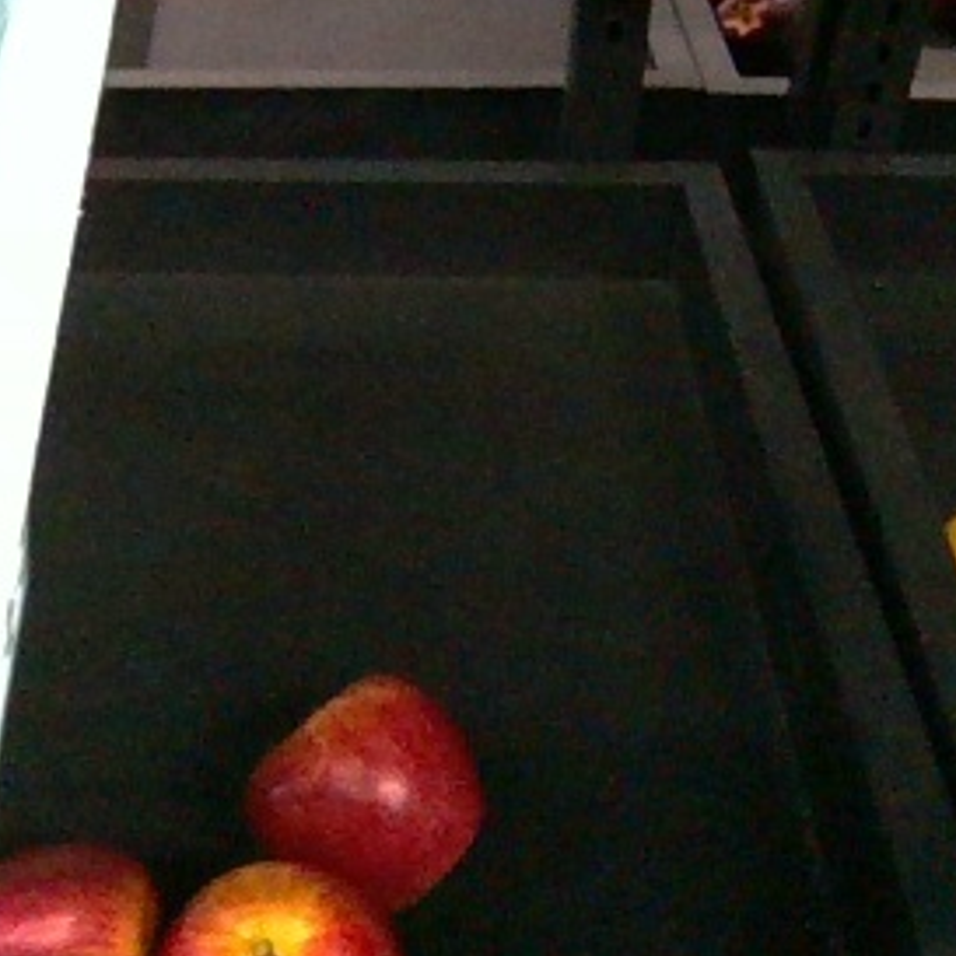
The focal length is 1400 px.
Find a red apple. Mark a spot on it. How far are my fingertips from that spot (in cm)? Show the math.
Where the fingertips would meet: at (418, 623), depth ≈ 10.0 cm
Red apple: at (372, 800), depth ≈ 47.9 cm
Forward = object depth - fingertip depth = 47.9 - 10.0 = 37.9 cm
Right of the fingertips ≈ 1.4 cm
Down from the fingertips ≈ 14.6 cm
Straight-line distance = √(forward² + right² + down²) = √(37.9² + 1.4² + 14.6²) = 40.6 cm
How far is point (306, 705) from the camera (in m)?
0.578
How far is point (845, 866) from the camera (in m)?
0.496
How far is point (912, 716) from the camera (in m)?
0.508
